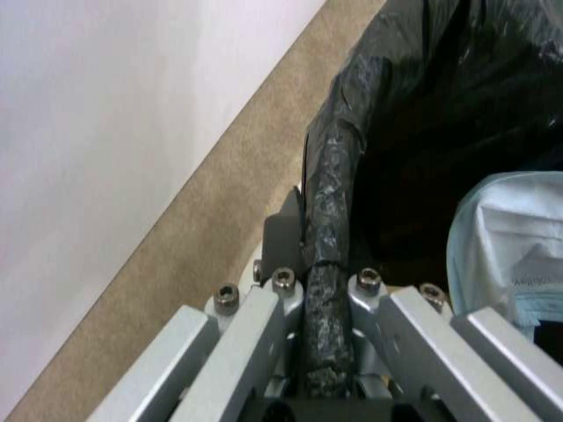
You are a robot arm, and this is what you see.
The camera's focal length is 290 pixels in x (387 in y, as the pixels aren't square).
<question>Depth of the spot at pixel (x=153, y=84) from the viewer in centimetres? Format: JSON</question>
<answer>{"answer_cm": 42.4}</answer>
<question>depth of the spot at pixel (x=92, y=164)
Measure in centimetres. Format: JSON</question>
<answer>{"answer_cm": 39.3}</answer>
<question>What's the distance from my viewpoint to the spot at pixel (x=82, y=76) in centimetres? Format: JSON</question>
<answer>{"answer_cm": 33.8}</answer>
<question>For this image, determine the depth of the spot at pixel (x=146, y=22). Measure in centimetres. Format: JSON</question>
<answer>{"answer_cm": 37.7}</answer>
